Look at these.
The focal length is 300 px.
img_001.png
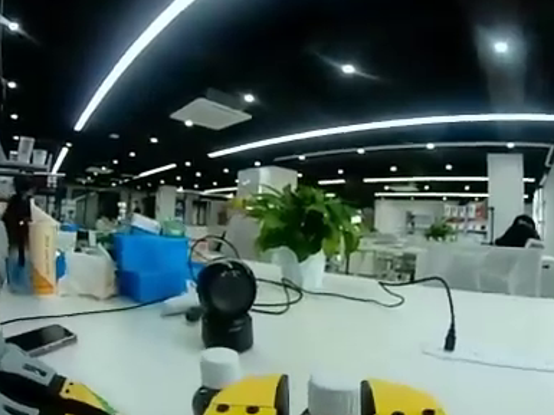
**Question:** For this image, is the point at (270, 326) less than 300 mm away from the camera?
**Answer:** No.

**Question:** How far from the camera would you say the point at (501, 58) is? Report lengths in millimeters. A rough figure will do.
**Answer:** 2207

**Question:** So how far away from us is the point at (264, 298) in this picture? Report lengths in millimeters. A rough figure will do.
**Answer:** 781

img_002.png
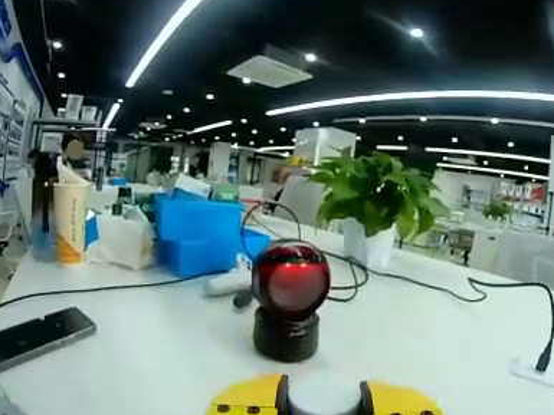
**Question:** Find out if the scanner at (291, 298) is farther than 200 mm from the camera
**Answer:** Yes.

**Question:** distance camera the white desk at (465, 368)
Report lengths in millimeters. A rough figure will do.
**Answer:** 288

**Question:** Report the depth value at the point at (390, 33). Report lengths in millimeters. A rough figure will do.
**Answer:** 2787

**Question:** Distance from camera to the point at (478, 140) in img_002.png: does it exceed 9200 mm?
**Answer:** No.

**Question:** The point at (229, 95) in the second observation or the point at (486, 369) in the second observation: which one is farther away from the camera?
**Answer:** point at (229, 95) in the second observation

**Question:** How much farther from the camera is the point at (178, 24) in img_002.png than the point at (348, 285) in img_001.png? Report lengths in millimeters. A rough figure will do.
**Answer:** 1893

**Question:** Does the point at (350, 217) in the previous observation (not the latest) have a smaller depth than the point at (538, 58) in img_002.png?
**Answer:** Yes.

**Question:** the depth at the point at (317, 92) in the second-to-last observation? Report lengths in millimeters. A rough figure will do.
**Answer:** 3725

